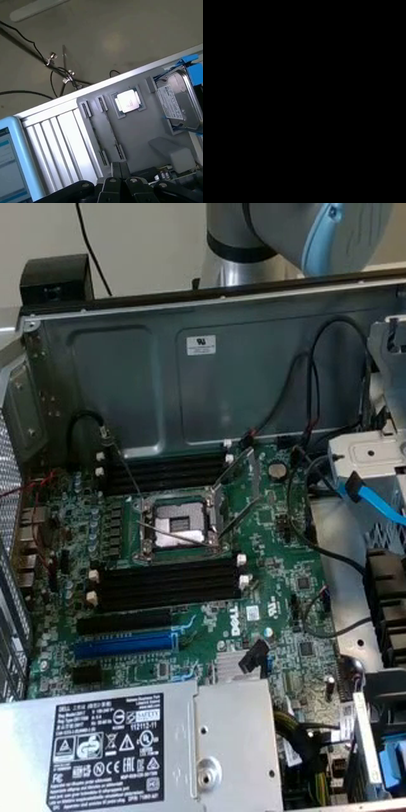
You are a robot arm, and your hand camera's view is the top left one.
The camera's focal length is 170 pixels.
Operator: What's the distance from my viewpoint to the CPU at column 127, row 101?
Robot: 35.0 cm
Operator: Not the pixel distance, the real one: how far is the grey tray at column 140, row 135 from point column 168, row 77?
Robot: 14.8 cm
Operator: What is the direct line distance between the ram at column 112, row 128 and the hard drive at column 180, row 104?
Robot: 15.4 cm
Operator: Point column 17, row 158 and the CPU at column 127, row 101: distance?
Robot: 25.4 cm
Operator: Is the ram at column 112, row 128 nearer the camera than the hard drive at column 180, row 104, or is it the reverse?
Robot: the hard drive
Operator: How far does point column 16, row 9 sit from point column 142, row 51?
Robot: 103.4 cm
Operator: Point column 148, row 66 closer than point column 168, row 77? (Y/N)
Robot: N
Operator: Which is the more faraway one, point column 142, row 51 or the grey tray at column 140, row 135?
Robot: point column 142, row 51
